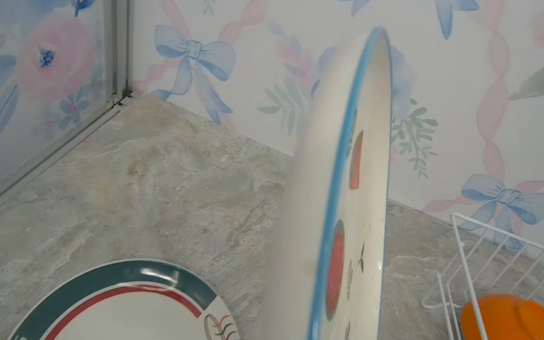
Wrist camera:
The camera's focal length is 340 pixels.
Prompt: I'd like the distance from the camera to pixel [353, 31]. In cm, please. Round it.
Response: 49 centimeters

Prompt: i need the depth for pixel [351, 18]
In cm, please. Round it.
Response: 48 centimeters

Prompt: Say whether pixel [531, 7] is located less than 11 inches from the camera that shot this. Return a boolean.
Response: false

